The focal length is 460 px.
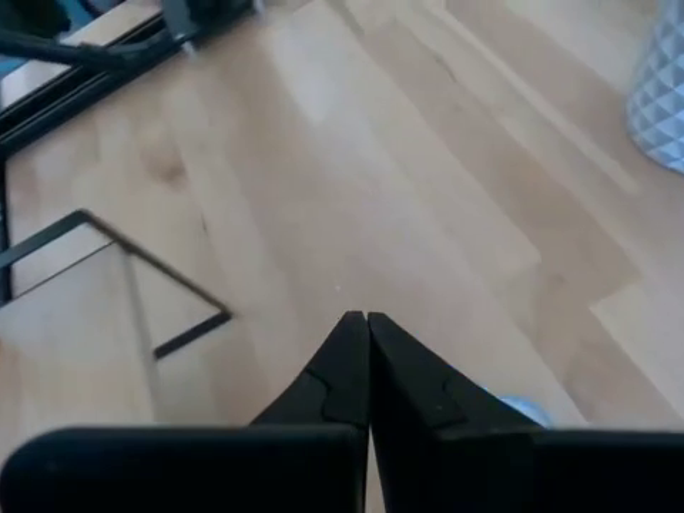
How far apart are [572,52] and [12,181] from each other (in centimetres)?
66.8

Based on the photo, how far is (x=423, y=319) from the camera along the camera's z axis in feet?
1.181

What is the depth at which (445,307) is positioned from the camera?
36.0 centimetres

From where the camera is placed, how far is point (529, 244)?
363mm

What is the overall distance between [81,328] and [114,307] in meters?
0.023

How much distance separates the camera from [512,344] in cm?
33.5

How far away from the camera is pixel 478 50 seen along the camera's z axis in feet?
1.509

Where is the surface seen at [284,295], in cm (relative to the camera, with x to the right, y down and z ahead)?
(-5.1, 3.4, 40.3)

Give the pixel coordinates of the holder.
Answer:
[523,411]

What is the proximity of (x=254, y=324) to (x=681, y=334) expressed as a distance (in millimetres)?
312

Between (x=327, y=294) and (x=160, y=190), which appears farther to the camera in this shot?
(x=160, y=190)

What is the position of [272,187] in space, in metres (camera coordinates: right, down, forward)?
(-0.069, -0.069, 0.458)

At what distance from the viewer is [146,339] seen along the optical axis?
255mm

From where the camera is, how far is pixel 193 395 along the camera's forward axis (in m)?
0.385

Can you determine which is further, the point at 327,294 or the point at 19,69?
the point at 19,69

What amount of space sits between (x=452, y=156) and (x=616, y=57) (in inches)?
6.58

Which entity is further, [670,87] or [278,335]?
[278,335]

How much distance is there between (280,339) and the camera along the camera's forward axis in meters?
0.385
